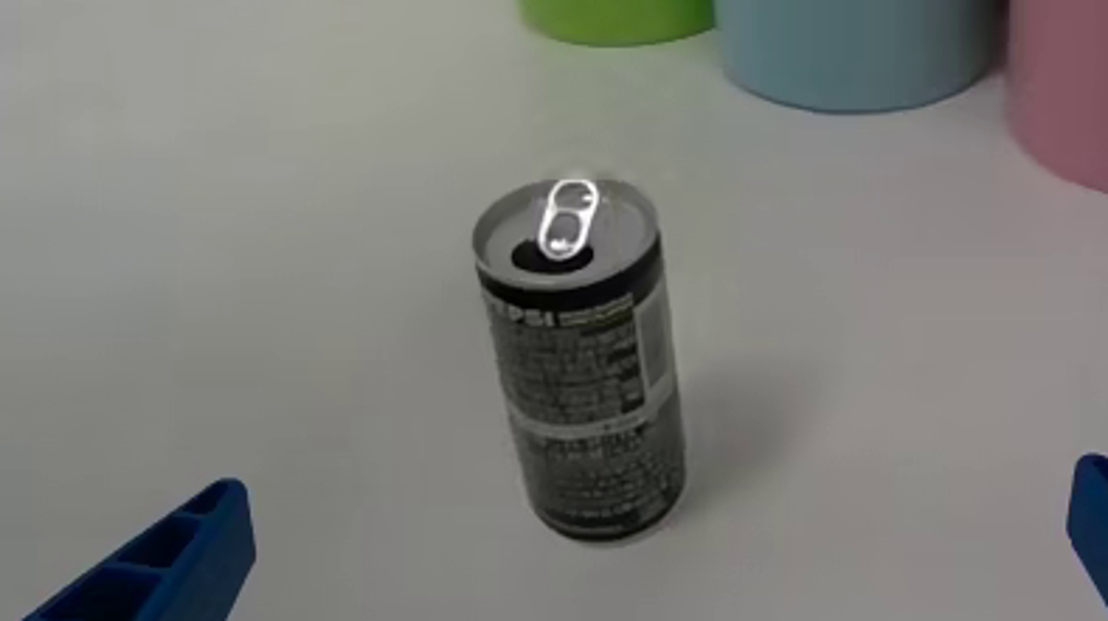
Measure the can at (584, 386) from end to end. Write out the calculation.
Real span ≈ 11.3 cm
Opposite edges: (560, 181), (603, 541)
Span in pixels = √((603 - 560)² + (541 - 181)²) = 363 px
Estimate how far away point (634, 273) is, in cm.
29.4
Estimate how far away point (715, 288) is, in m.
0.44
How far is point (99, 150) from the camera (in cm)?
58.8
